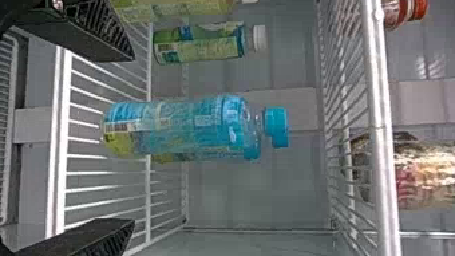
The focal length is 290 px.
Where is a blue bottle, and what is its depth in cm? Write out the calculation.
Position in the image: (206, 128)
Edge pixels: (104, 131), (286, 126)
Size in the image = √((286 - 104)² + (131 - 126)²) = 182 px
Real size ≈ 20.0 cm
Depth = focal length × real size / size in the image = 290 × 20.0 / 182 = 31.9 cm
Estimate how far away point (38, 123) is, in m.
0.703
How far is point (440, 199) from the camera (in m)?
0.255
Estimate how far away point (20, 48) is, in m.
0.736
